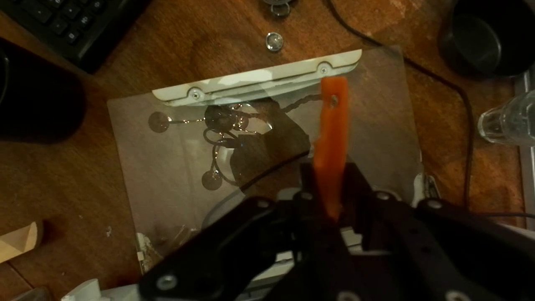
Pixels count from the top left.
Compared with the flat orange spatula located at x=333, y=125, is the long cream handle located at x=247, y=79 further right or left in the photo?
Left
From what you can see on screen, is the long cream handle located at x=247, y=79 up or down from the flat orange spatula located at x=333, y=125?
Up
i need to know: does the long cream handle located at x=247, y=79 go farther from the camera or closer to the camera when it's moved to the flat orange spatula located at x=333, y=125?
Closer
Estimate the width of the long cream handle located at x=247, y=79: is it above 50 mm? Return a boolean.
False
